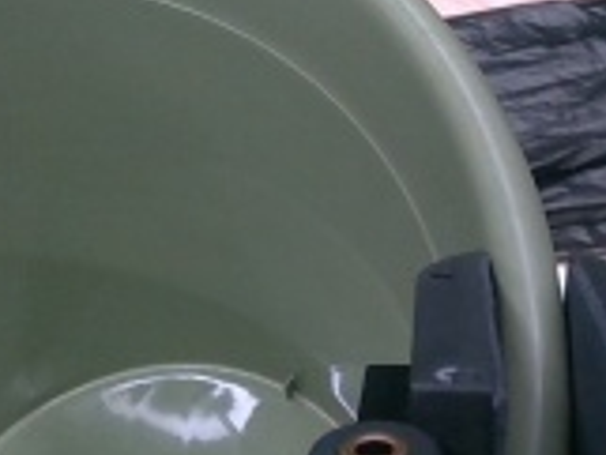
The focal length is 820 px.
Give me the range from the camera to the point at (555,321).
I'd estimate 8.9 cm.
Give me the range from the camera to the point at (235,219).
I'd estimate 20.6 cm.
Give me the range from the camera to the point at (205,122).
I'd estimate 19.7 cm.
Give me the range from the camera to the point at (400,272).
I'd estimate 17.0 cm.
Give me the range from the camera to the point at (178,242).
I'd estimate 21.5 cm.
